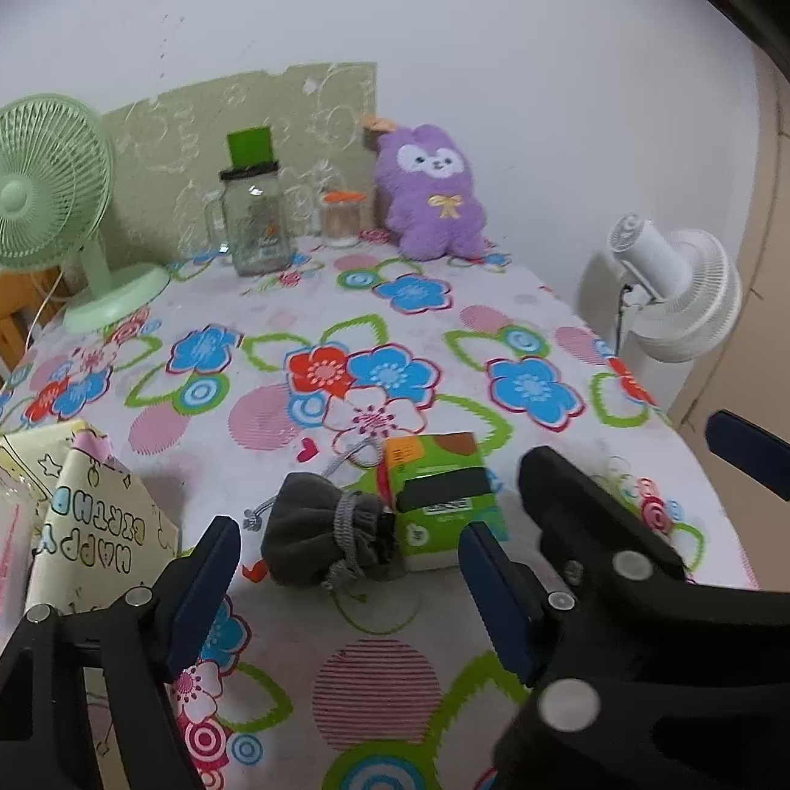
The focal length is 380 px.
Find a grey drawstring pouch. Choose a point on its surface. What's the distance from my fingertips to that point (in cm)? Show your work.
Where the fingertips would meet: at (345, 522), depth ≈ 13.1 cm
Grey drawstring pouch: at (328, 529), depth ≈ 16.1 cm
Forward = object depth - fingertip depth = 16.1 - 13.1 = 3.0 cm
Right of the fingertips ≈ -0.8 cm
Down from the fingertips ≈ 1.1 cm
Distance = √(forward² + right² + down²) = √(3.0² + (-0.8)² + 1.1²) = 3.3 cm
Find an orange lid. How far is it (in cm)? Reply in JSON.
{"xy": [344, 197], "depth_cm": 41.3}
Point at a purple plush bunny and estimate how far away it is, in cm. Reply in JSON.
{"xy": [434, 189], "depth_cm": 39.1}
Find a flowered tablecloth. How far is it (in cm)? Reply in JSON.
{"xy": [374, 675], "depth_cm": 14.2}
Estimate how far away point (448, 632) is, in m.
0.15
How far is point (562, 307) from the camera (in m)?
0.35
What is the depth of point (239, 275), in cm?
43.4
